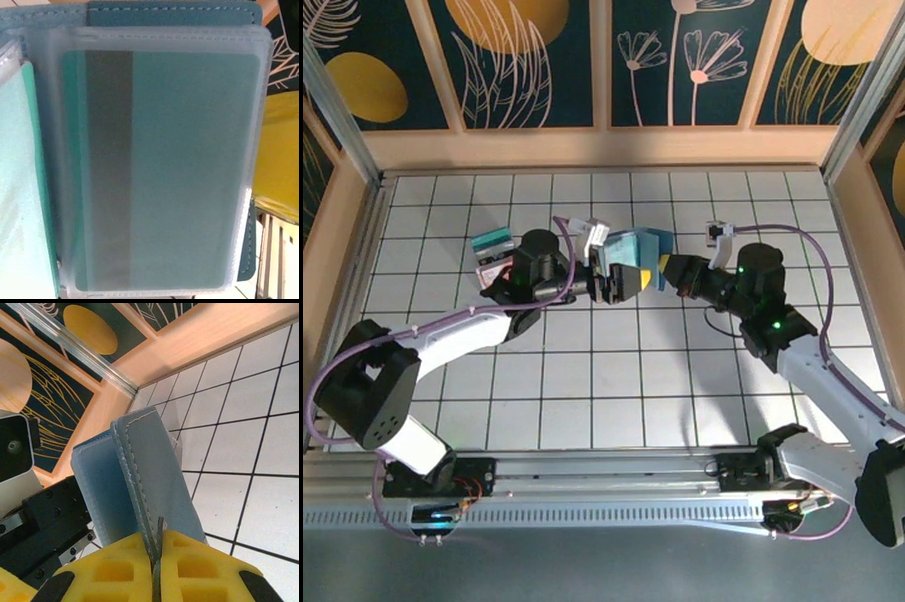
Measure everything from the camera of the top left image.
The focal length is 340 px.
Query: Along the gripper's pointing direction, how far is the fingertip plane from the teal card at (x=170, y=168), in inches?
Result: 0.3 inches
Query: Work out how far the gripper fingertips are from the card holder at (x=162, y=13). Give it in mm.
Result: 69 millimetres
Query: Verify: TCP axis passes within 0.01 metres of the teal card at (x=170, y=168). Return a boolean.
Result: false
